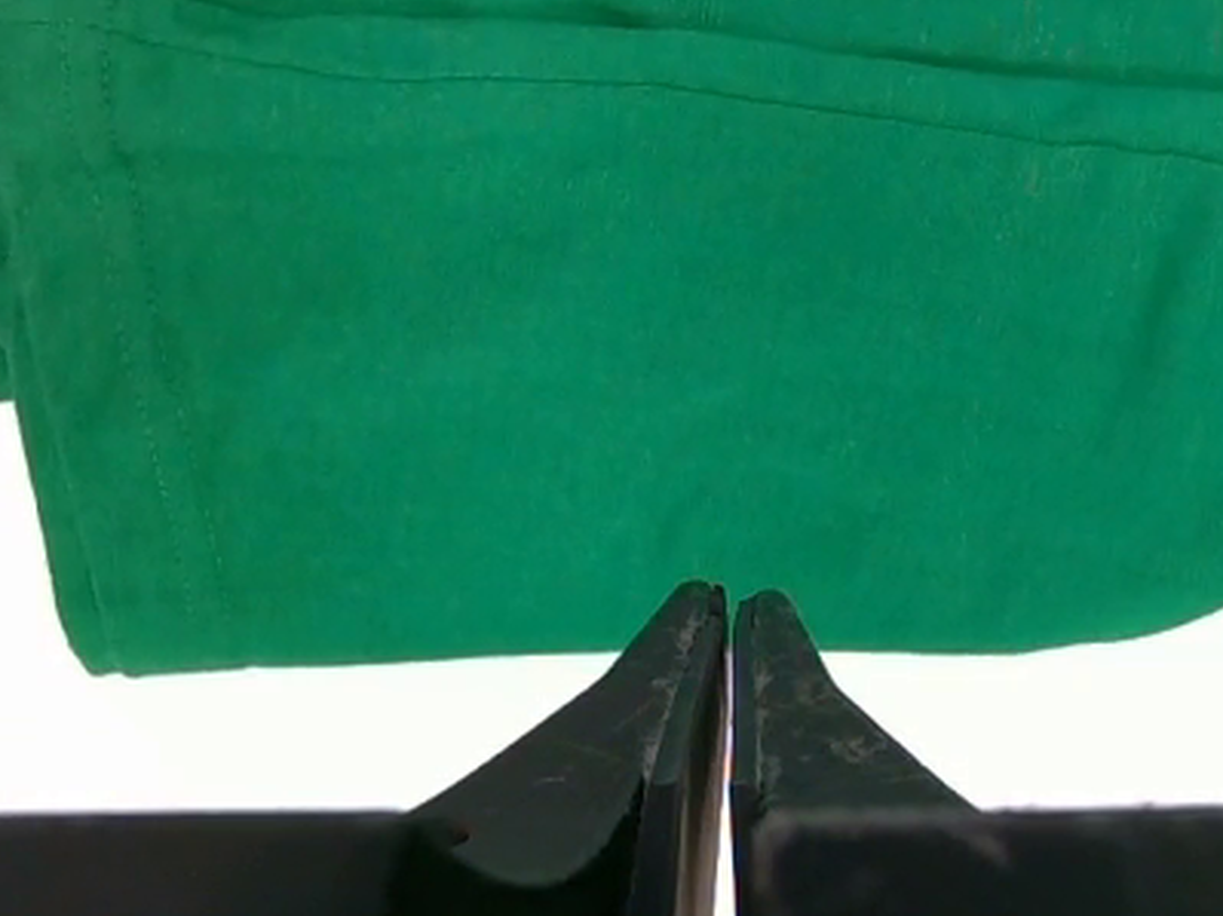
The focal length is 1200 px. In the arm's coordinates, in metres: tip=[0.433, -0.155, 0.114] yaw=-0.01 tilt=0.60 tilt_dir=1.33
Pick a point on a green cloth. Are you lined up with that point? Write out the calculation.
Green cloth: at (510, 209)
Spot straight below the gripper: (681, 410)
Gap right in the picture ≈ -0.029 m
Gap up in the picture ≈ 0.040 m
Picture right, in the arm's axes = (cos(yaw), sin(yaw)) = (cos(-0.01), sin(-0.01)) = (1.000, -0.010)
Picture up, in the arm's axes = (-sin(yaw), cos(yaw)) = (0.010, 1.000)
Move = gap right * picture right + gap up * picture up = -0.029 * (1.000, -0.010) + 0.040 * (0.010, 1.000) = (-0.029, 0.040) m
New position = tip + move = (0.433, -0.155) + (-0.029, 0.040) = (0.404, -0.115) m
Length of the move = sqrt((-0.029)^2 + 0.040^2) = 0.049 m
Lined up (within 0.02 m)? 0.049 >= 0.02, so no
